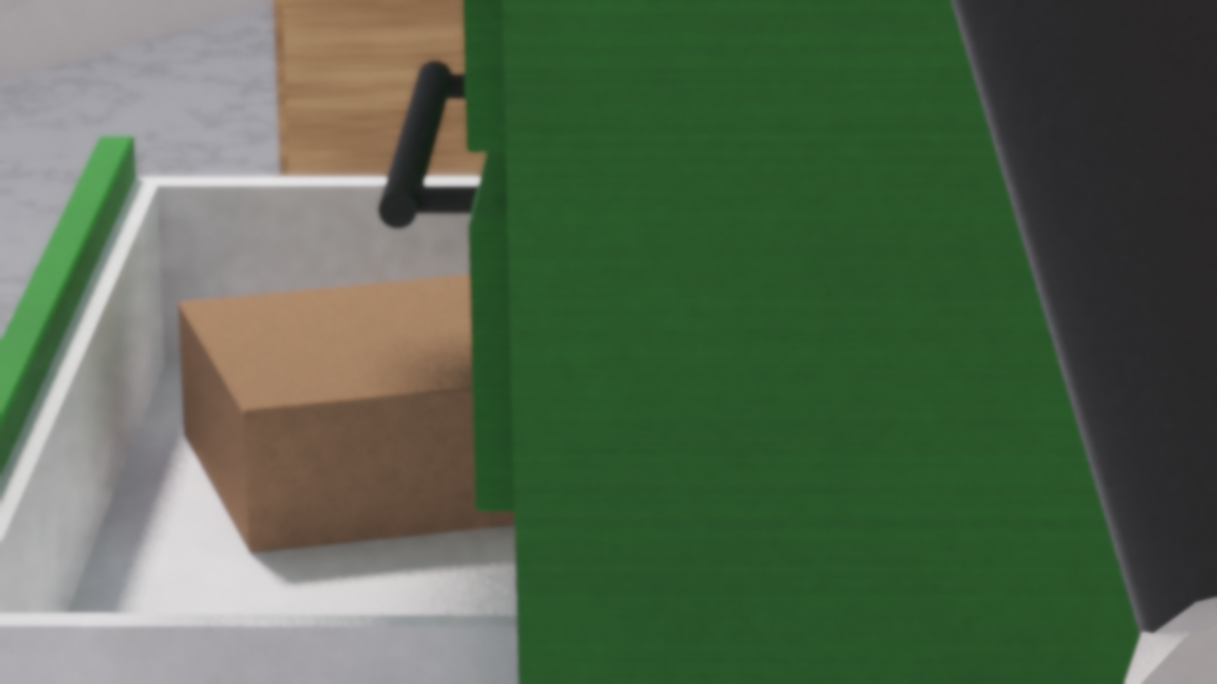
Check if the spot at pixel (1039,74) is closer to camera than the box seen at (335,411).
Answer: yes
Of the two, the spot at pixel (1101,228) and the spot at pixel (918,7), which one is farther back? Tell me briefly.
Answer: The spot at pixel (918,7) is farther.
Let me know the depth of the spot at pixel (582,510). Tell me briefly.
Answer: I'd estimate 131 centimeters.
